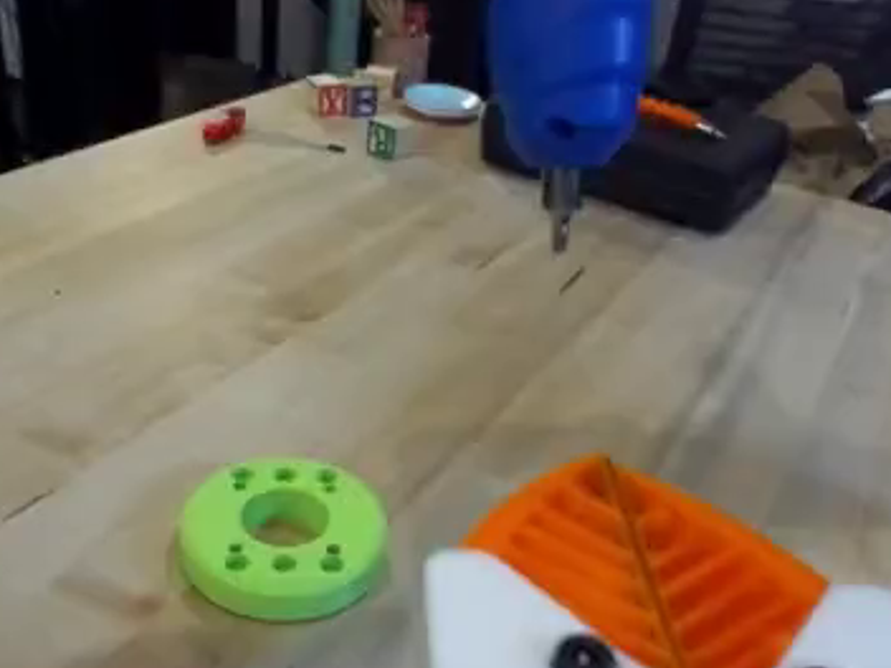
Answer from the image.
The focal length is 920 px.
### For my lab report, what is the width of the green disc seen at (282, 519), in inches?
3.4 in

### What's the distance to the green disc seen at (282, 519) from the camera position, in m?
0.419 m

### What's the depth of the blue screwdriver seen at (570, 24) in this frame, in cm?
23.7 cm

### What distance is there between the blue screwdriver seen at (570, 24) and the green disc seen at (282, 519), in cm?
25.0 cm

